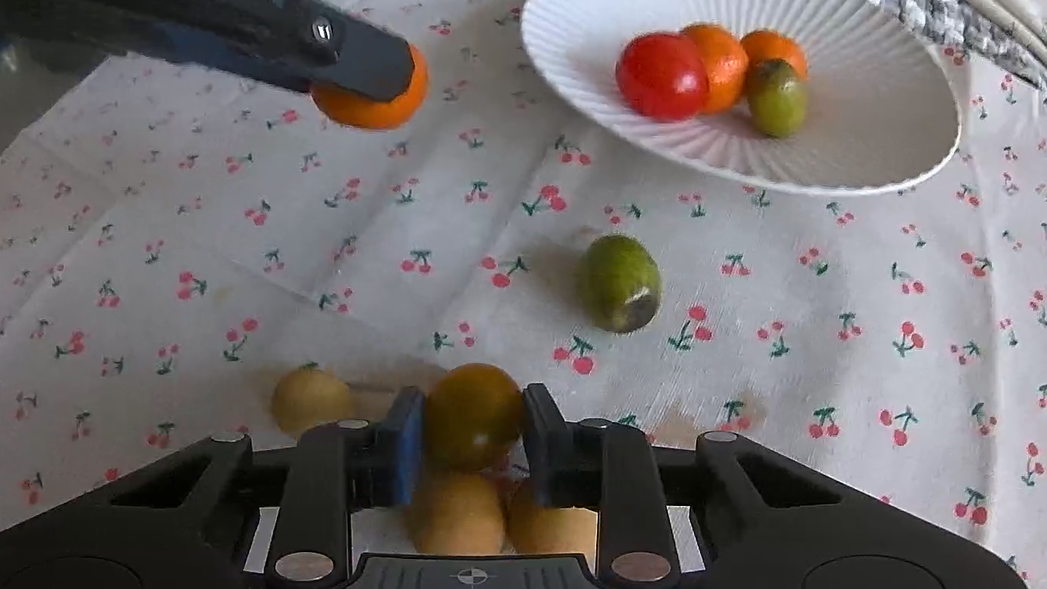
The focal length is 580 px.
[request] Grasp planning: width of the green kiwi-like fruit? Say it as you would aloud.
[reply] three centimetres
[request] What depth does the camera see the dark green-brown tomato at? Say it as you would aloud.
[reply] thirteen centimetres
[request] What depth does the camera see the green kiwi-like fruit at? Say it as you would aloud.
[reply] seventeen centimetres
